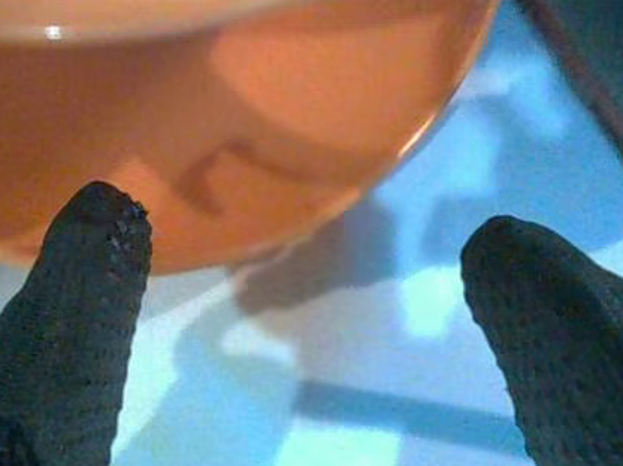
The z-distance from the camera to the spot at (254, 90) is 15 cm.
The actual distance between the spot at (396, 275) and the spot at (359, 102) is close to 4 cm.
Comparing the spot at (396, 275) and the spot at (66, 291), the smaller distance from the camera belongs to the spot at (66, 291).
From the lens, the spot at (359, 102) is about 15 cm away.
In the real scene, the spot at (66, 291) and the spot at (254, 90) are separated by 9 cm, point to point.
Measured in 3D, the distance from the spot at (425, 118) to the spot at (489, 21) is 3 cm.
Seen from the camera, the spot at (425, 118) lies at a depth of 15 cm.
